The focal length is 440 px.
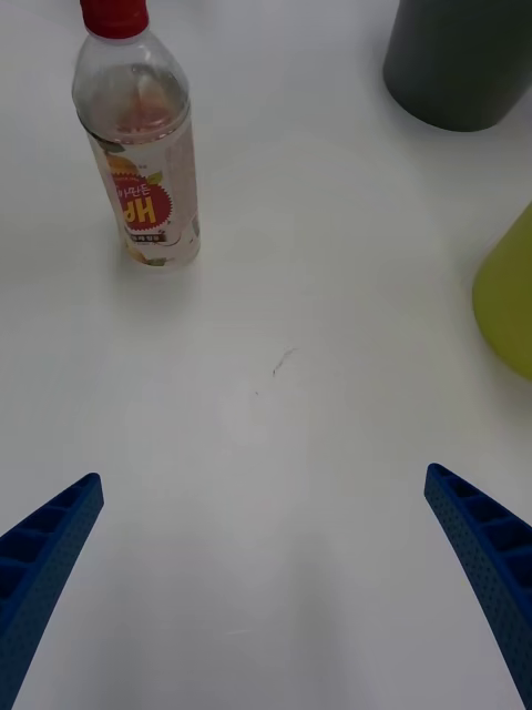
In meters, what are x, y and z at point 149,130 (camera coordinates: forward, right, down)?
(0.245, -0.064, -0.129)

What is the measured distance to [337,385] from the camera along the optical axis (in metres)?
0.35

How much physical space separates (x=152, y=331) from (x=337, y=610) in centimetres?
24.8

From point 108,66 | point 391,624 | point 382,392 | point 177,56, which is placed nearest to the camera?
point 108,66

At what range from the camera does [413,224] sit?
41.8 cm

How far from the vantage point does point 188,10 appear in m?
0.50

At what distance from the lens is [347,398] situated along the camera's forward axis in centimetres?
35.2

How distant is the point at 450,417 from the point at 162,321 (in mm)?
248

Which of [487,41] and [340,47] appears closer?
[487,41]

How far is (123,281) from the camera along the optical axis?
0.37m

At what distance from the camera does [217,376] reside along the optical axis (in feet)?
1.14

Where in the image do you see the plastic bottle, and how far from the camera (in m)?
(142, 144), 0.250 m

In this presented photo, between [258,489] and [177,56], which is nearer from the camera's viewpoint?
[258,489]

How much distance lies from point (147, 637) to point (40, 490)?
0.397 ft

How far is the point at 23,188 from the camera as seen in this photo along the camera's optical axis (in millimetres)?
382

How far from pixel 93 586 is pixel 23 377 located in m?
0.16

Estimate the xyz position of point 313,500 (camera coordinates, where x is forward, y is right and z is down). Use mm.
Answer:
(322, 38, 105)

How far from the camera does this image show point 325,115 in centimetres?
45.7
